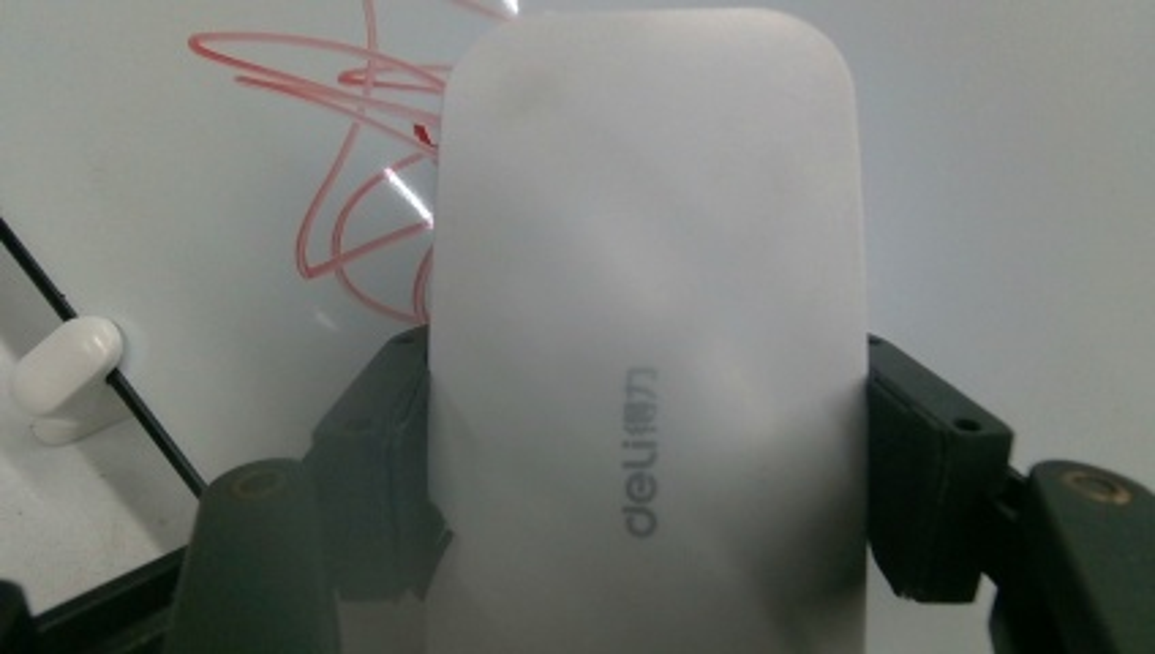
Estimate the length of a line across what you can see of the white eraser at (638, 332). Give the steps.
Real size ≈ 5.8 cm
Edge pixels: (431, 332), (864, 332)
Size in pixels = 864 − 431 = 433 px
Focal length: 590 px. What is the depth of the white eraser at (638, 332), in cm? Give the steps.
Distance from the camera = focal length × real size ÷ size in pixels = 590 × 5.8 ÷ 433 = 7.9 cm
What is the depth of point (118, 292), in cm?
11.7
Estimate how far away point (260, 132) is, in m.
0.117
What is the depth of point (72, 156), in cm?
11.9
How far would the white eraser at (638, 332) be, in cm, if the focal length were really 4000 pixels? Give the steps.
Distance from the camera = focal length × real size ÷ size in pixels = 4000 × 5.8 ÷ 433 = 53.6 cm
